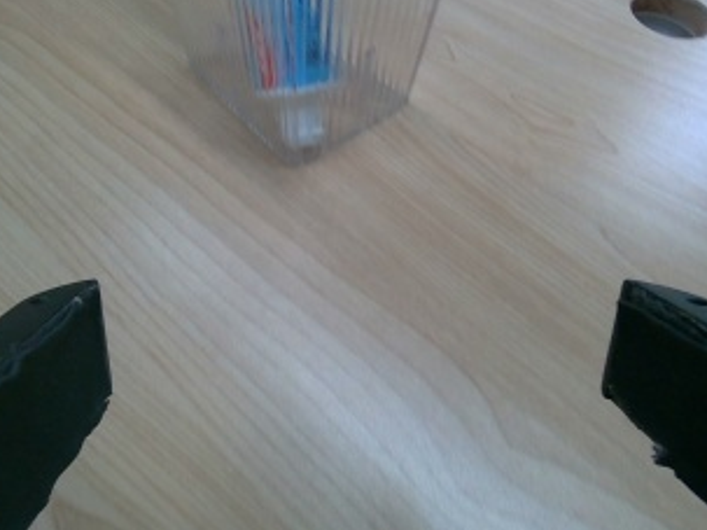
**From the camera's point of view, which is nearer: the cup at (318, 61) or pixel (610, 38)? Tell me briefly.**
The cup at (318, 61), it seems.

**From the camera's point of view, which is nearer: pixel (211, 183) or pixel (570, 33)? Tell me briefly.**
Pixel (211, 183), it seems.

**From the camera's point of view, which is nearer: pixel (670, 103) or pixel (26, 129)? Tell me briefly.**
Pixel (26, 129), it seems.

**From the camera's point of view, which is nearer: pixel (523, 365) or pixel (110, 451)? Tell me briefly.**
Pixel (110, 451), it seems.

**Distance of pixel (523, 365) relative to the cup at (318, 61)? Tell me briefly.**
Just about 14.9 cm.

